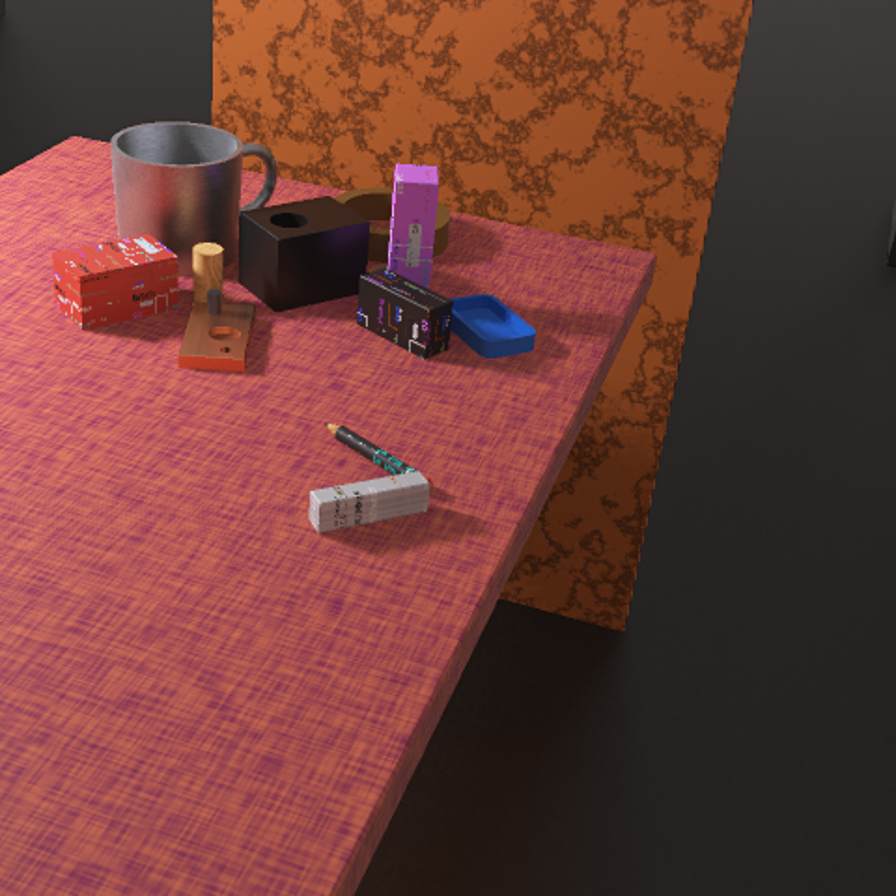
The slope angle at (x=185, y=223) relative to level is 87°.
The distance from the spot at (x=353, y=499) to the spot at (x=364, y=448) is 7.4 cm.
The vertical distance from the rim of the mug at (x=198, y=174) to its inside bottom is 8.0 cm.
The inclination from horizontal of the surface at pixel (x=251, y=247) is 90°.
